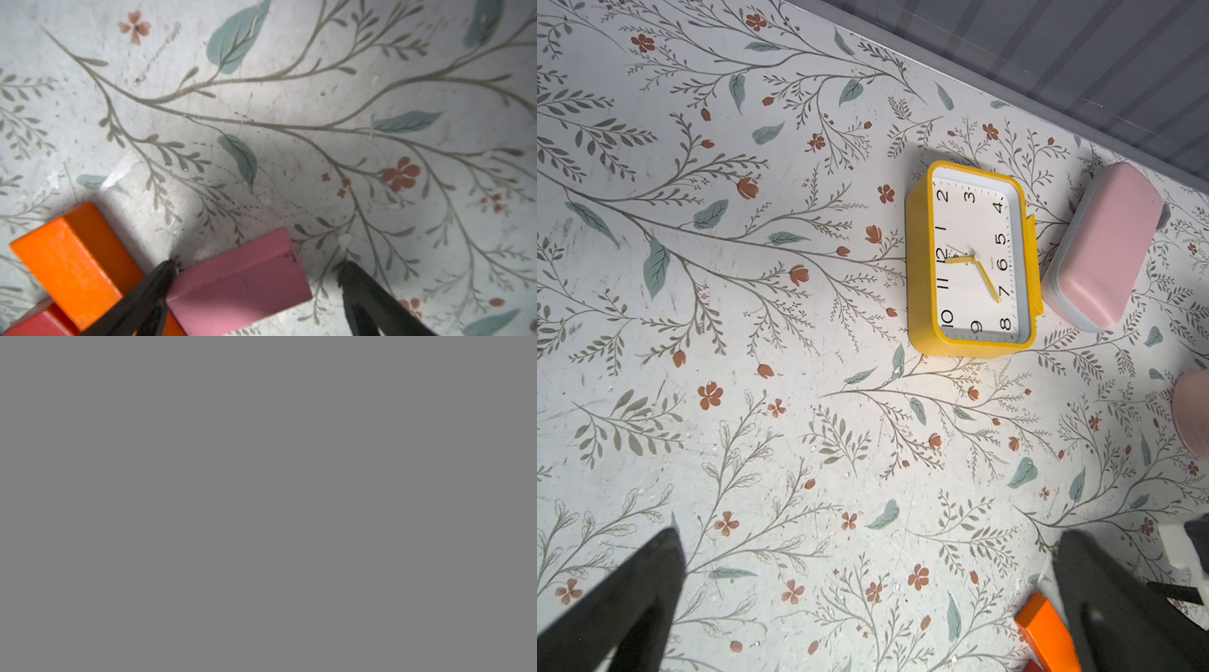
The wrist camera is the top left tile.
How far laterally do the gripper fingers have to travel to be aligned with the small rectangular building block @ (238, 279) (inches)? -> Left by 0.4 inches
